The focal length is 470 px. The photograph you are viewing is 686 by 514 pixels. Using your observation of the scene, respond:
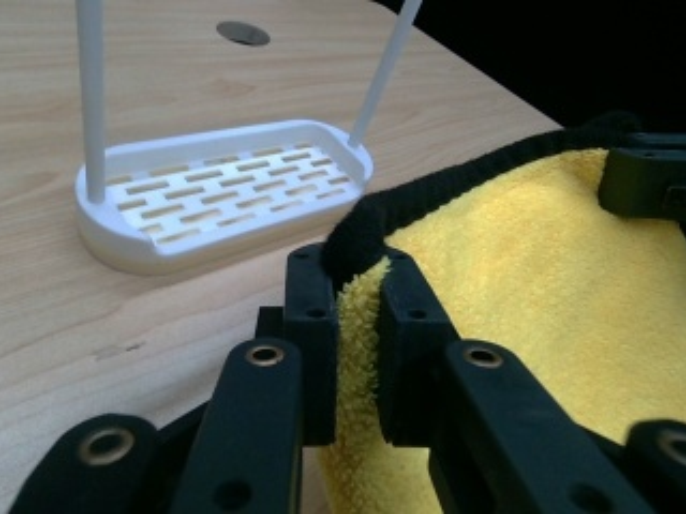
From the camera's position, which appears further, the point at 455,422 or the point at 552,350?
the point at 552,350

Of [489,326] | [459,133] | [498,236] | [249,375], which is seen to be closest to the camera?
[249,375]

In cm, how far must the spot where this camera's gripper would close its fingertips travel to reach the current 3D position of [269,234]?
13.4

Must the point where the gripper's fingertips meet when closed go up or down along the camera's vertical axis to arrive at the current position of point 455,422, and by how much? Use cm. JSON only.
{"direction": "down", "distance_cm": 2.1}

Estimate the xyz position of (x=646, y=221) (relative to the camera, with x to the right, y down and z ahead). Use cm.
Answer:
(11.1, -1.3, 18.1)

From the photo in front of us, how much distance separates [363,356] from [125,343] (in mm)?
131

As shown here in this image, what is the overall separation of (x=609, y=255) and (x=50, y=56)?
350mm

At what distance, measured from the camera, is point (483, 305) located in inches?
5.06

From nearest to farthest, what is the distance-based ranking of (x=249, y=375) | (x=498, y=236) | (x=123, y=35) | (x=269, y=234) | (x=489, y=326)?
(x=249, y=375) < (x=489, y=326) < (x=498, y=236) < (x=269, y=234) < (x=123, y=35)

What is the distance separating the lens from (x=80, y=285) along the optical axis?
0.192 m

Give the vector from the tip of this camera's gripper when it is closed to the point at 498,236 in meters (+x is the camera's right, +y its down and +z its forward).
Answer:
(0.048, -0.008, 0.037)

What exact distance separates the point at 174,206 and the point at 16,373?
10.1cm

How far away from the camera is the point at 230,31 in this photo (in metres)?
0.413

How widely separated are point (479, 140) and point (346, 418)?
364 millimetres

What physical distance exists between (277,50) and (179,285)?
28.7cm

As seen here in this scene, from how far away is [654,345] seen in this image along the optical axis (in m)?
0.155

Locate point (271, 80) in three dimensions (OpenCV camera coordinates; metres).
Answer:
(-0.059, -0.143, 0.373)

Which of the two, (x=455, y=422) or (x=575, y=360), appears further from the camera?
(x=575, y=360)

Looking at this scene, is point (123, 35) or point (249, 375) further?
point (123, 35)

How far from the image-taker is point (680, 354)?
0.158 meters

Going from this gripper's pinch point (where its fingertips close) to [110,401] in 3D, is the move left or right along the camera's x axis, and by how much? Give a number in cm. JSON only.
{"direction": "left", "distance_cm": 8.6}

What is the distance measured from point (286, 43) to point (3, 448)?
39.3 cm

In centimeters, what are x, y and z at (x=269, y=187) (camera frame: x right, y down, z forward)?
(-4.2, -3.9, 25.9)

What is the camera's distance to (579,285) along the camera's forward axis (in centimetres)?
15.7

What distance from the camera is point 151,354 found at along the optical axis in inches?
7.19

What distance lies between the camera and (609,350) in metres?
0.147

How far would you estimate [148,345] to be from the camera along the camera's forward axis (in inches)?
7.27
